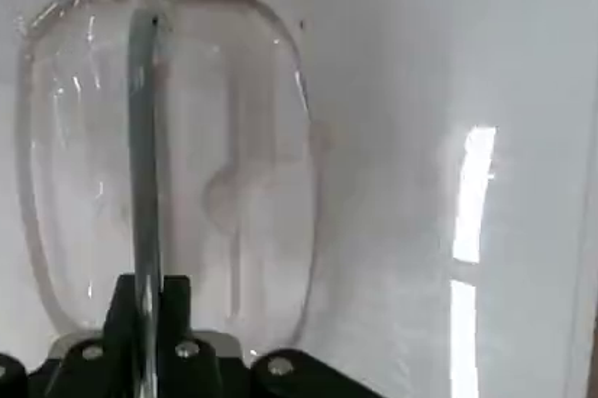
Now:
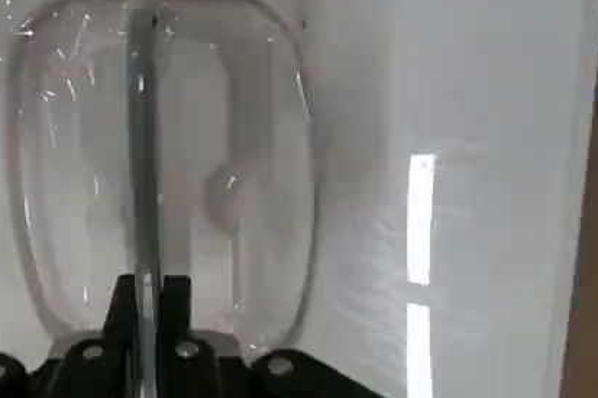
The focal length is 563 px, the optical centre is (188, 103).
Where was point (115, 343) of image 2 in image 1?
on the gripper
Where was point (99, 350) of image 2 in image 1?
on the gripper
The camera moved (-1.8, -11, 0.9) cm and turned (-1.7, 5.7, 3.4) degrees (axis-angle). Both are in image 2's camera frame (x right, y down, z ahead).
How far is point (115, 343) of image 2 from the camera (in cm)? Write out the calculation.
Match in image 1: it moves with the camera, so can't triangulate
Estimated depth: about 11.4 cm
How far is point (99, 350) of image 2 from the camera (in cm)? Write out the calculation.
Match in image 1: it moves with the camera, so can't triangulate
Estimated depth: about 11.0 cm
